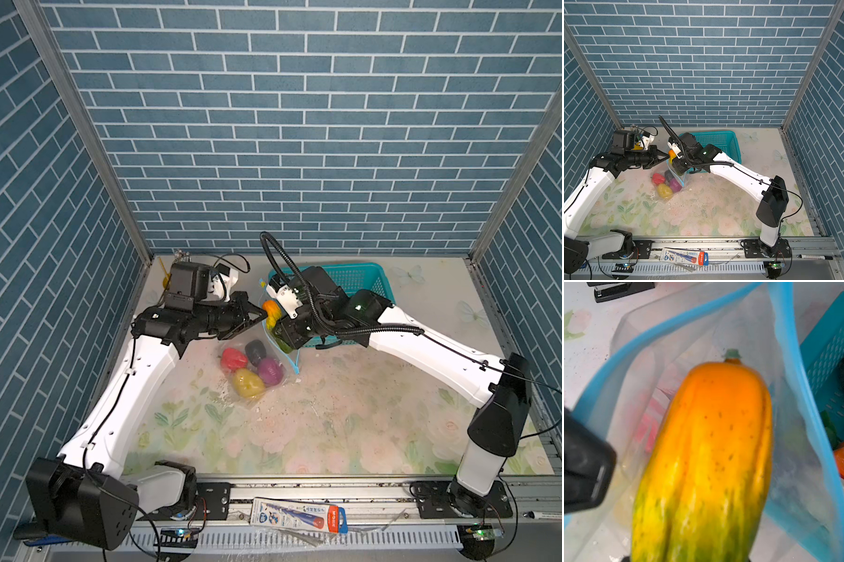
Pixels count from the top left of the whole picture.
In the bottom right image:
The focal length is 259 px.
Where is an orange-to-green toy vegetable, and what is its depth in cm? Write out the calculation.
Location: (704, 466)
Edges: (638, 487), (761, 515)
Size in the image = sqrt((761 - 638)^2 + (515 - 487)^2) = 126 px
True size ≈ 3.5 cm
Depth = focal length * true size / size in the image = 259 * 3.5 / 126 = 7.2 cm
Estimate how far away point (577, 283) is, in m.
0.456
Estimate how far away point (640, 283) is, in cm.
41.1
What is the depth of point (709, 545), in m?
0.067
